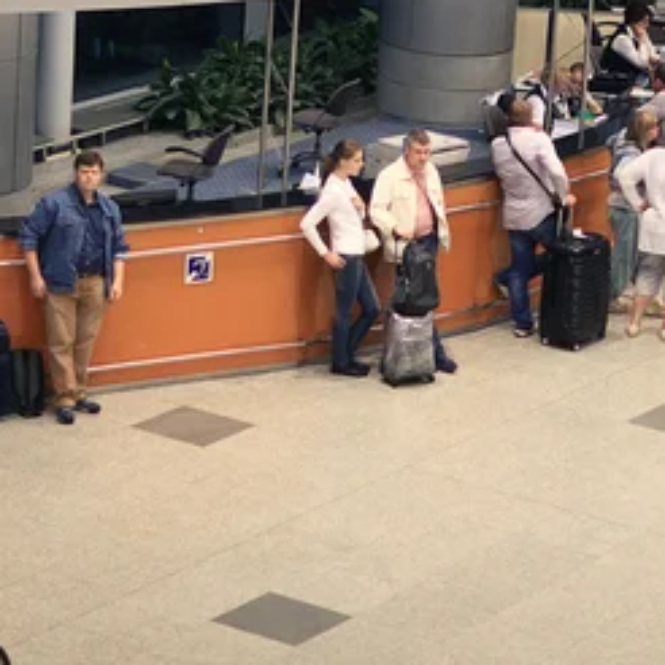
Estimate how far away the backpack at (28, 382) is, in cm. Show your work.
Edges: (30, 348), (30, 417)
True span ≈ 37.9 cm
Apparent span = 417 - 348 = 69 px
Focal length ≈ 3180 px
Depth = focal length * true span / apparent span = 3180 * 37.9 / 69 = 1746.7 cm
